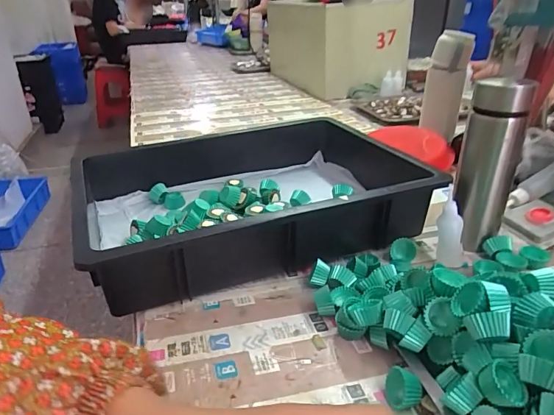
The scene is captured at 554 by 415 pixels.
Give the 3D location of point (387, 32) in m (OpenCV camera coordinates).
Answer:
(0.358, -0.567, 1.398)

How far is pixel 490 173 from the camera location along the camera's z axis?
0.529m

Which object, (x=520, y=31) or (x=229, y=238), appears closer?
(x=229, y=238)

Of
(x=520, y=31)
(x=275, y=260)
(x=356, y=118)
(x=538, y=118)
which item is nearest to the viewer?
(x=275, y=260)

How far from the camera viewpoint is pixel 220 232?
422 millimetres

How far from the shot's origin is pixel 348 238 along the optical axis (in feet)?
1.716

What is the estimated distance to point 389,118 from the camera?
3.799 ft

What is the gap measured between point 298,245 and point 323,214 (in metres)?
0.050

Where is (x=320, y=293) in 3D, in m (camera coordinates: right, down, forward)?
(0.046, 0.094, 0.462)

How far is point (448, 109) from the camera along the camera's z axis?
903mm

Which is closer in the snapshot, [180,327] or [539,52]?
[180,327]

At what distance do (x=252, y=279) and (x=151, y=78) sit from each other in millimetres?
1732

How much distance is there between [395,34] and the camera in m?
1.421

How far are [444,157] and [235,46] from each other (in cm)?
220.0

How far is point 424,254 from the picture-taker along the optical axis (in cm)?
57.6

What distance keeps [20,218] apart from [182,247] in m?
2.332

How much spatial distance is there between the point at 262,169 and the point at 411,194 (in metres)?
0.304

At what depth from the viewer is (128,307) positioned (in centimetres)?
43.4

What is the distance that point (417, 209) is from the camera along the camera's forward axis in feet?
1.832

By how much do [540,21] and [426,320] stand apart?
1.572ft

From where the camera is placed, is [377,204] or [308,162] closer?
[377,204]

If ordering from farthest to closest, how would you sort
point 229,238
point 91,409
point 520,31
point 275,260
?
point 520,31 → point 275,260 → point 229,238 → point 91,409

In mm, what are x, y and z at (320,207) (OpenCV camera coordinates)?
(47, 0, 466)
